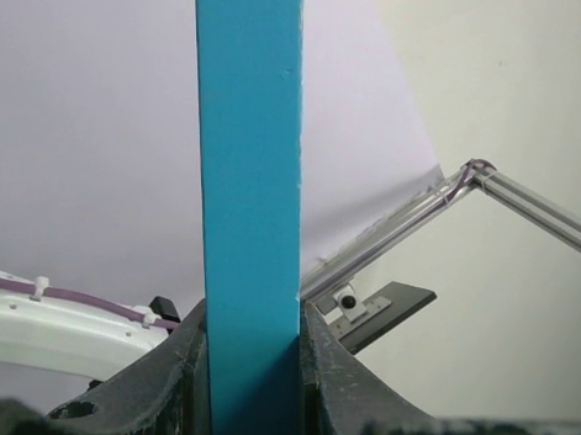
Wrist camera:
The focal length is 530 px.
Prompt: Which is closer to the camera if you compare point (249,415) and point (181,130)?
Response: Point (249,415)

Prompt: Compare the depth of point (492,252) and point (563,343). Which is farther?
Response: Point (563,343)

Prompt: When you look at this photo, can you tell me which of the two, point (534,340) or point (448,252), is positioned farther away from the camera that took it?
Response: Point (534,340)

